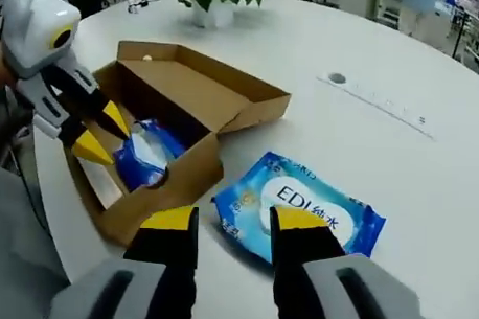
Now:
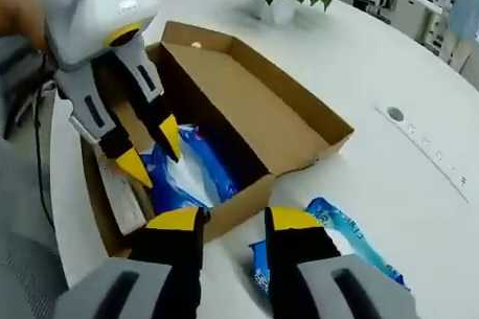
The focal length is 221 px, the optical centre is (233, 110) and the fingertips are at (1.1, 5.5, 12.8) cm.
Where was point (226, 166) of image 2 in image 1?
[183, 144]
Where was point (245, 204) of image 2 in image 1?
[196, 159]
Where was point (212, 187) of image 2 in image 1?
[171, 157]
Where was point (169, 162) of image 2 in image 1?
[136, 147]
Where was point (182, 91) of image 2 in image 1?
[141, 96]
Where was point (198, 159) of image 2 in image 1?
[158, 141]
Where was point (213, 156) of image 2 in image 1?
[172, 138]
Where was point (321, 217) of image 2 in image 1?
[274, 168]
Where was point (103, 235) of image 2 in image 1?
[90, 214]
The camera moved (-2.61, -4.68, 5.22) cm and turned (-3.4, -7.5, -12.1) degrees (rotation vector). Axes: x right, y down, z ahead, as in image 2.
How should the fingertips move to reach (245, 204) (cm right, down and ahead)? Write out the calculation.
In image 1: (196, 159)
Lens distortion: too large to triangulate
Depth ≈ 18.2 cm
Right of the camera ≈ 1.1 cm
Down from the camera ≈ 8.3 cm
From the fingertips = (right, down, depth) - fingertips = (1.1, 8.3, 18.2) - (1.1, 5.5, 12.8) = (0.0, 2.8, 5.4) cm
Between the fingers? no
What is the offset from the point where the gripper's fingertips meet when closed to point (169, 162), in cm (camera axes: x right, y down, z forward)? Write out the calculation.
In image 1: (136, 147)
Lens distortion: small
With the camera's turn undone = (136, 147) rotated by (3.4, 7.5, 12.1) degrees = (165, 115)
Disparity in y = 115 - 162 = -47 px
Pixels from centre = 115 - 110 = 5 px
Depth = (focal length · move down - pixels from centre · move ahead) / disparity = (221 · (-4.68) - 5 · 5.22) / (-47) = (-1034.28 - 26.1) / (-47) = -1060.38 / (-47) = 22.6 cm
Right of the camera ≈ -6.8 cm
Down from the camera ≈ 5.6 cm
From the fingertips = (right, down, depth) - fingertips = (-6.8, 5.6, 22.6) - (1.1, 5.5, 12.8) = (-7.9, 0.1, 9.8) cm
Between the fingers? no
